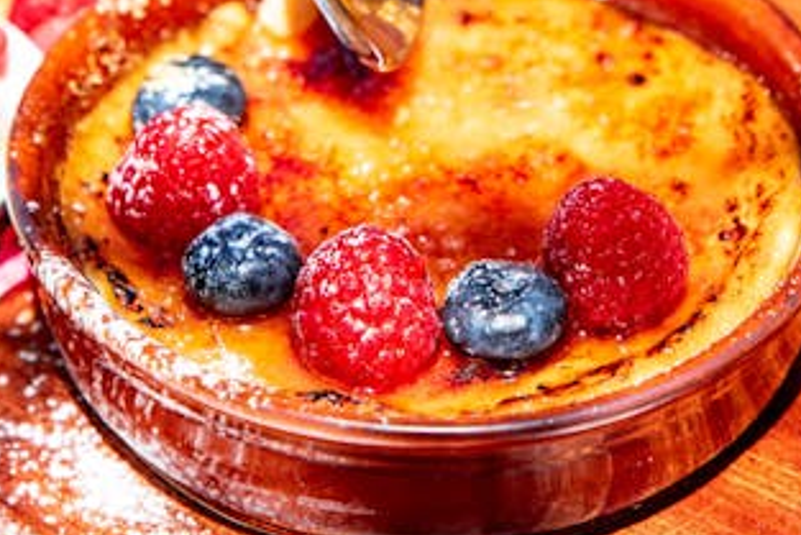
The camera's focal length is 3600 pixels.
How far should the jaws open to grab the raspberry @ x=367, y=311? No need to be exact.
2 cm.
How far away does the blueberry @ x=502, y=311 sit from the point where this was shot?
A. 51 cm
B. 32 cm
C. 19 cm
A
